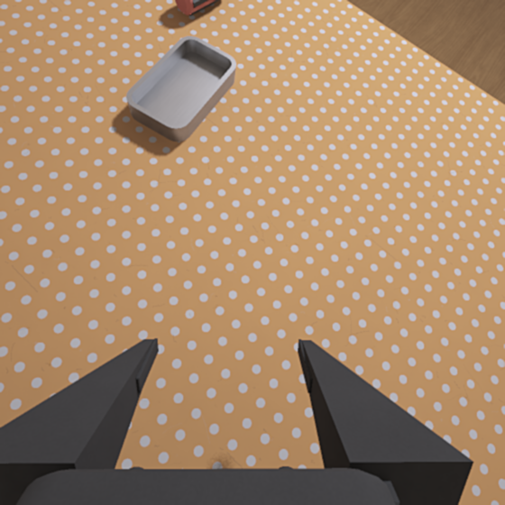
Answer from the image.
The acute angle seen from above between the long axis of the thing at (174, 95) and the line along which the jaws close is 61 deg.
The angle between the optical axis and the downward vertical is 20 deg.
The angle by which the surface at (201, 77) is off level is 0 deg.
